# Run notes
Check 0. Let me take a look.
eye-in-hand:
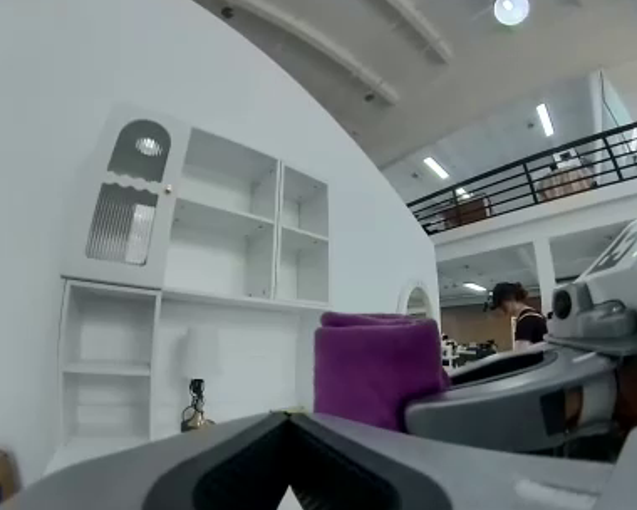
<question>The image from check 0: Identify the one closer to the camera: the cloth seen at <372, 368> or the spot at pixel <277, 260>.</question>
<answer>The cloth seen at <372, 368>.</answer>
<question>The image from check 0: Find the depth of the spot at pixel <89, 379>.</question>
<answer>23.9 inches.</answer>
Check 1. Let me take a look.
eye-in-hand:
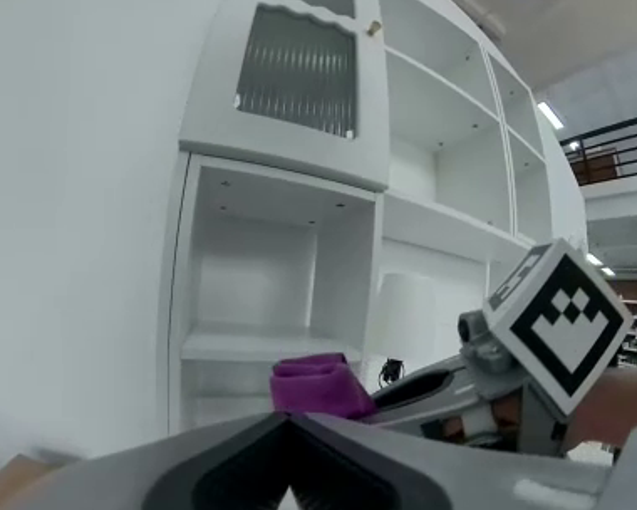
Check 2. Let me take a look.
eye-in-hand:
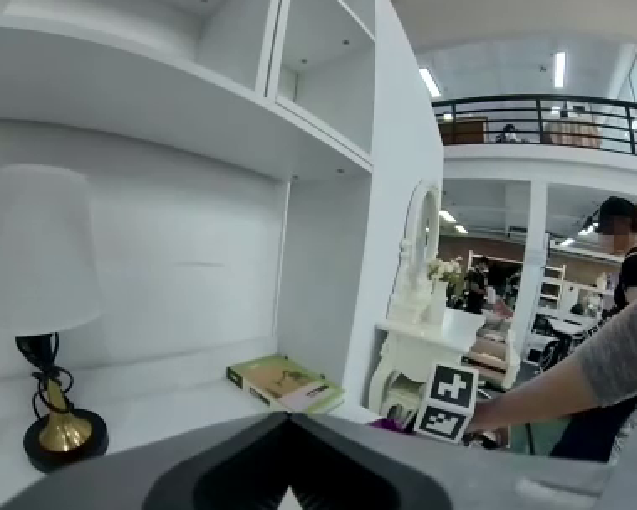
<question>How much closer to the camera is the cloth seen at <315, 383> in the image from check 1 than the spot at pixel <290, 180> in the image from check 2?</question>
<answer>18.5 inches.</answer>
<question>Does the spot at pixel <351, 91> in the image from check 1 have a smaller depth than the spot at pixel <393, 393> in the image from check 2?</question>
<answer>Yes.</answer>
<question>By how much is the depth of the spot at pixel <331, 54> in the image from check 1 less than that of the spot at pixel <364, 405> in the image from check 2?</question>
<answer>36.9 inches.</answer>
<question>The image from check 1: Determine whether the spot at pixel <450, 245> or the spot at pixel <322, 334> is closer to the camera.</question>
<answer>The spot at pixel <322, 334>.</answer>
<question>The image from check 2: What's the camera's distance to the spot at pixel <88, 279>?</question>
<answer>8.5 inches.</answer>
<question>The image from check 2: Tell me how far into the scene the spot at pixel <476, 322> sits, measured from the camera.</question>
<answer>59.0 inches.</answer>
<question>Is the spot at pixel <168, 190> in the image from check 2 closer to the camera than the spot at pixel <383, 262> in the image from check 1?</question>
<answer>Yes.</answer>
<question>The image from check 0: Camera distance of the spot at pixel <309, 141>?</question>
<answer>64.9 inches.</answer>
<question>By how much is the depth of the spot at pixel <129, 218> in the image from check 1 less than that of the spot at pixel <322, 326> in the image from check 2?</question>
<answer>5.2 inches.</answer>
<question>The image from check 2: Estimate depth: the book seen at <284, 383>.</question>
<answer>20.1 inches.</answer>
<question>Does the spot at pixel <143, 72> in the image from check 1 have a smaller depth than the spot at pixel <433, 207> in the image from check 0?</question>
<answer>Yes.</answer>
